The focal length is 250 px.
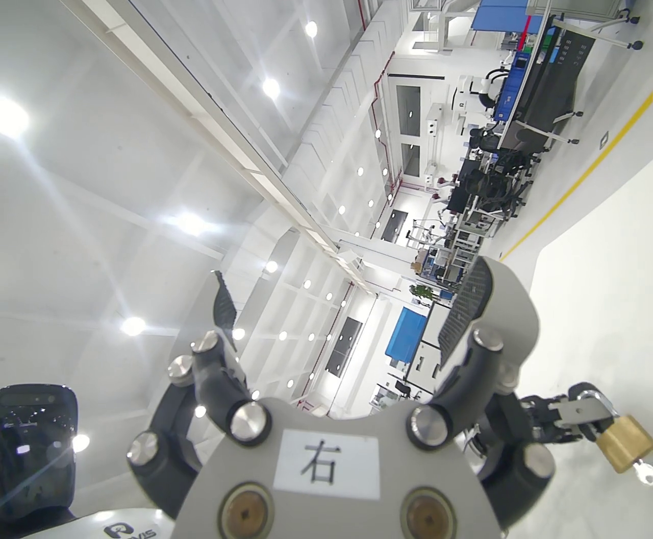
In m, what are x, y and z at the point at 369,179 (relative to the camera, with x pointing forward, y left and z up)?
(7.309, -1.164, 2.432)

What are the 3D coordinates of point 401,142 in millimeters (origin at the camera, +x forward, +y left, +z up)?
(7429, -2184, 3618)

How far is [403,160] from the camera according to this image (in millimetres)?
7397

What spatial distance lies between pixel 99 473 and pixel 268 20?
753.3 cm

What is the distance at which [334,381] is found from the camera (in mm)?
6714

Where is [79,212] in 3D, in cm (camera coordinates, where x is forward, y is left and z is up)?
(263.0, 293.1, 56.5)

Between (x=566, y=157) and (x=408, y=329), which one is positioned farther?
(x=566, y=157)

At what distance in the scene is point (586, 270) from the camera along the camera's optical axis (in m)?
0.424

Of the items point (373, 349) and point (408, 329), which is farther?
point (373, 349)

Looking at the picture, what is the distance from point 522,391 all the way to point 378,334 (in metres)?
6.533

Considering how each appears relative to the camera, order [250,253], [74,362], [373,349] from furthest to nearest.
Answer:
1. [373,349]
2. [250,253]
3. [74,362]

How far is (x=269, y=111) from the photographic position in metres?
4.435

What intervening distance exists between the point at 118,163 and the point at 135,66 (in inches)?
44.14

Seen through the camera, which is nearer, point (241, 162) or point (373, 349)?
point (241, 162)

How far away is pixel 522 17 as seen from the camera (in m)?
3.956

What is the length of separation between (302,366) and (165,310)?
4.062m

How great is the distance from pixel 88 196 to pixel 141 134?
3.283ft

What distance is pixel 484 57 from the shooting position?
5.927 m

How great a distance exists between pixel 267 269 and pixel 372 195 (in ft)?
13.708

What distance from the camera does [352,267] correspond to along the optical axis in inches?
258.03

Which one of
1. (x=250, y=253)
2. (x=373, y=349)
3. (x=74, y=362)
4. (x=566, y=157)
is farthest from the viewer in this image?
(x=373, y=349)

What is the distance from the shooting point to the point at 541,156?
3.607m

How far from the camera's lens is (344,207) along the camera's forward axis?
6.602m
